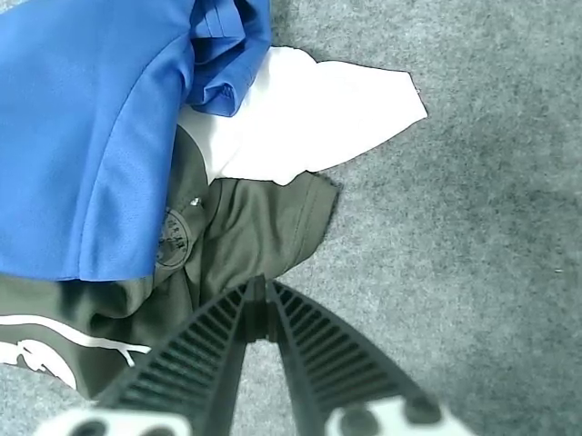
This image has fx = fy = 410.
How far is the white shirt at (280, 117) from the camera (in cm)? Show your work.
Physical span ≈ 12.6 cm
Endpoints: (198, 159), (379, 69)
Apparent span = √((379 − 198)² + (159 − 69)²) = 202 px
Distance = focal length × physical span ÷ apparent span = 410 × 12.6 ÷ 202 = 25.6 cm
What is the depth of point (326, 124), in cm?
25.4
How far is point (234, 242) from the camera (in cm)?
26.0
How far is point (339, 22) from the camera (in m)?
0.27
